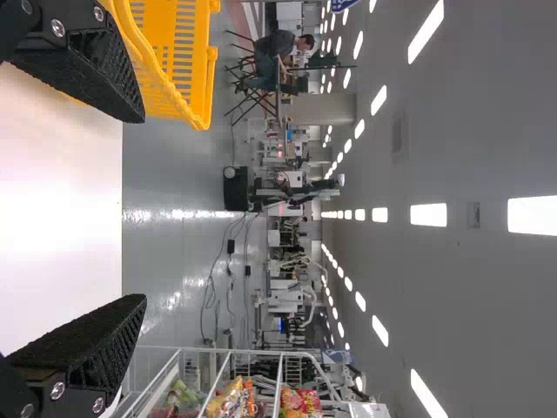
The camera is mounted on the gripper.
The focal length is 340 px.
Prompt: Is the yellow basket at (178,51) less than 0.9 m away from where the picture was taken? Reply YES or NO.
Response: YES

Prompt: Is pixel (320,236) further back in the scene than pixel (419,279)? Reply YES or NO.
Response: YES

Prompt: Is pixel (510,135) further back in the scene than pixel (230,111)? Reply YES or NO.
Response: NO

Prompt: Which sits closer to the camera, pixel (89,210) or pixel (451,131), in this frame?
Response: pixel (89,210)

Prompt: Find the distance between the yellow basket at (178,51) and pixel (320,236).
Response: approx. 9.21 m

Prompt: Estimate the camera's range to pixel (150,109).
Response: approx. 0.46 m

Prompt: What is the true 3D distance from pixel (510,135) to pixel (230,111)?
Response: approx. 3.31 m

